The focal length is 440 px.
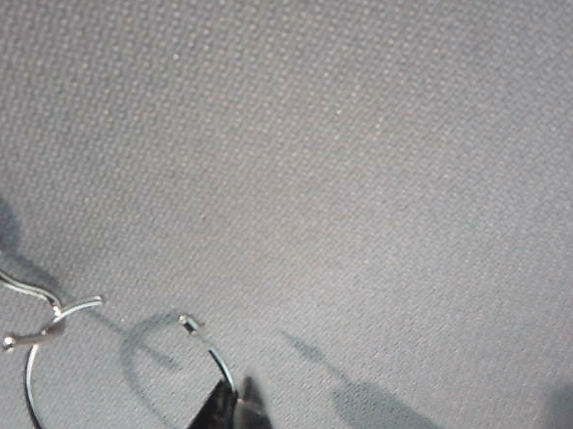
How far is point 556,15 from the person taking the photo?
0.388 ft

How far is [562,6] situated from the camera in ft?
0.386

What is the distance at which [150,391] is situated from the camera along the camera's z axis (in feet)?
0.484

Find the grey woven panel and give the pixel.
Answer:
[354, 124]

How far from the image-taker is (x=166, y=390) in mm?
148

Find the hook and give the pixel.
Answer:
(18,285)

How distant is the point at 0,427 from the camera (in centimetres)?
14.7

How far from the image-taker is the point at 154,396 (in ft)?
0.487

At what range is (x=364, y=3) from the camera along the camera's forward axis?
0.374 feet

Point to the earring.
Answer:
(29, 378)
